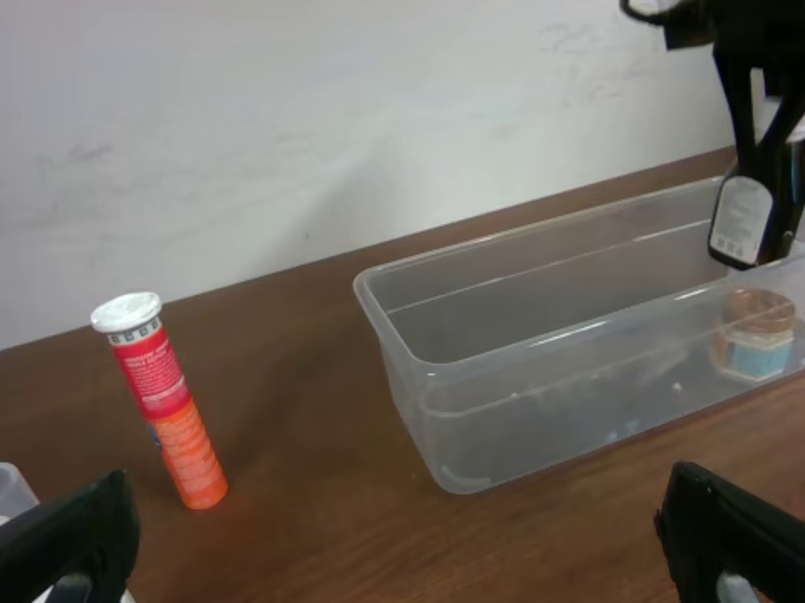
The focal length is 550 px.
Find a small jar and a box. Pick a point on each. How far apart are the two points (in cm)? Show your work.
Small jar: pixel (755, 334), depth ≈ 33.3 cm
Box: pixel (545, 344), depth ≈ 27.2 cm
Difference in the image plane ≈ 14.6 cm
Depth difference = 33.3 − 27.2 = 6.1 cm
Total distance = √(difference in the image plane² + depth difference²) = √(14.6² + 6.1²) = 15.8 cm
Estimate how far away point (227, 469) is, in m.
0.362
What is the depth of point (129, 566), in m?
0.093
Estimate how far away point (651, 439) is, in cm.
33.2
